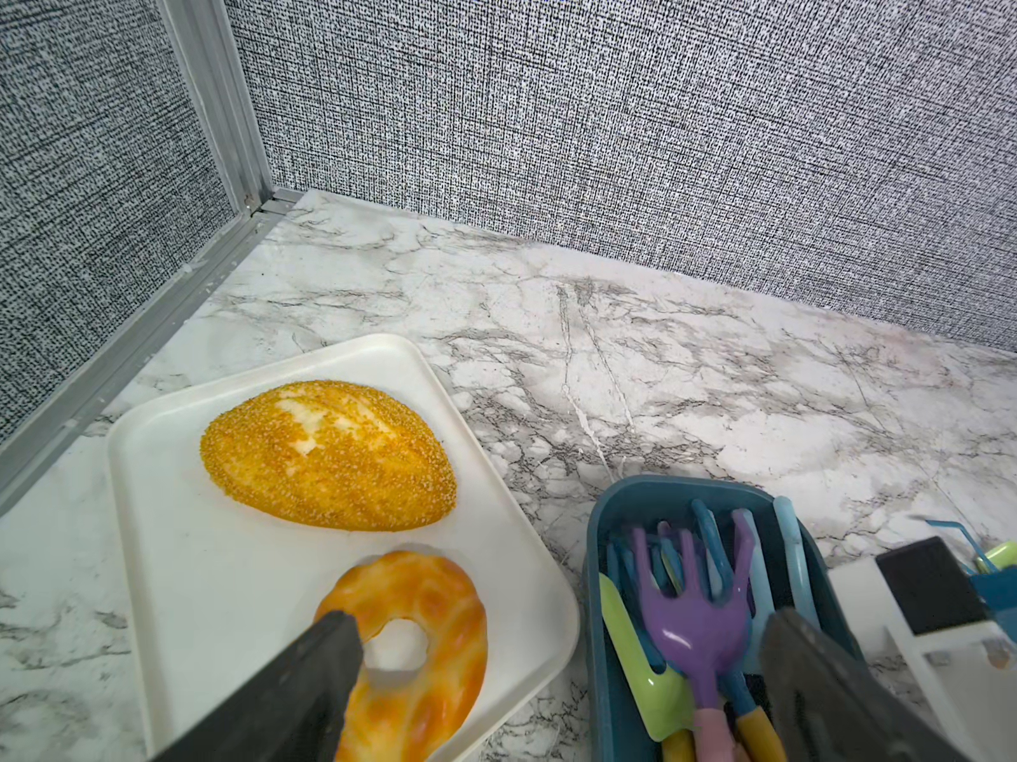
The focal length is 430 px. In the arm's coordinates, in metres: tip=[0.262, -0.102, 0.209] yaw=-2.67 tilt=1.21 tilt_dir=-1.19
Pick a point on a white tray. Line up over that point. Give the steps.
White tray: at (193, 580)
Where the gripper would land: (475, 727)
Gap right in the image: about -0.177 m
Gap up in the image: about 0.067 m
Image right, in the arm's axes = (cos(yaw), sin(yaw)) = (cos(-2.67), sin(-2.67)) = (-0.891, -0.454)
Image up, in the arm's axes = (-sin(yaw), cos(yaw)) = (0.454, -0.891)
Move = gap right * image right + gap up * image up = -0.177 * (-0.891, -0.454) + 0.067 * (0.454, -0.891) = (0.188, 0.021) m
Goal = tip + move = (0.262, -0.102) + (0.188, 0.021) = (0.450, -0.081) m
Length of the move = sqrt(0.188^2 + 0.021^2) = 0.189 m
Already lined up (within 0.02 m)? 0.189 >= 0.02, so no
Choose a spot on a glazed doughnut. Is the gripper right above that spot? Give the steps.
Glazed doughnut: at (418, 646)
Where the gripper would land: (475, 727)
Gap right in the image: about -0.038 m
Gap up in the image: about 0.037 m
Image right, in the arm's axes = (cos(yaw), sin(yaw)) = (cos(-2.67), sin(-2.67)) = (-0.891, -0.454)
Image up, in the arm's axes = (-sin(yaw), cos(yaw)) = (0.454, -0.891)
Move = gap right * image right + gap up * image up = -0.038 * (-0.891, -0.454) + 0.037 * (0.454, -0.891) = (0.051, -0.016) m
Goal = tip + move = (0.262, -0.102) + (0.051, -0.016) = (0.313, -0.118) m
Length of the move = sqrt(0.051^2 + (-0.016)^2) = 0.053 m
Lined up (within 0.02 m)? 0.053 >= 0.02, so no
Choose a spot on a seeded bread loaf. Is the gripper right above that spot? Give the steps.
Seeded bread loaf: at (326, 454)
Where the gripper would land: (475, 727)
Gap right in the image: about -0.111 m
Gap up in the image: about 0.124 m
Image right, in the arm's axes = (cos(yaw), sin(yaw)) = (cos(-2.67), sin(-2.67)) = (-0.891, -0.454)
Image up, in the arm's axes = (-sin(yaw), cos(yaw)) = (0.454, -0.891)
Move = gap right * image right + gap up * image up = -0.111 * (-0.891, -0.454) + 0.124 * (0.454, -0.891) = (0.155, -0.060) m
Goal = tip + move = (0.262, -0.102) + (0.155, -0.060) = (0.417, -0.162) m
Length of the move = sqrt(0.155^2 + (-0.060)^2) = 0.166 m
Lined up (within 0.02 m)? 0.166 >= 0.02, so no
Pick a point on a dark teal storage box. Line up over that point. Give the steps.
Dark teal storage box: at (668, 487)
Where the gripper would land: (475, 727)
Gap right in the image: about 0.116 m
Gap up in the image: about 0.124 m
Image right, in the arm's axes = (cos(yaw), sin(yaw)) = (cos(-2.67), sin(-2.67)) = (-0.891, -0.454)
Image up, in the arm's axes = (-sin(yaw), cos(yaw)) = (0.454, -0.891)
Move = gap right * image right + gap up * image up = 0.116 * (-0.891, -0.454) + 0.124 * (0.454, -0.891) = (-0.047, -0.163) m
Goal = tip + move = (0.262, -0.102) + (-0.047, -0.163) = (0.215, -0.265) m
Length of the move = sqrt((-0.047)^2 + (-0.163)^2) = 0.170 m
Already lined up (within 0.02 m)? 0.170 >= 0.02, so no
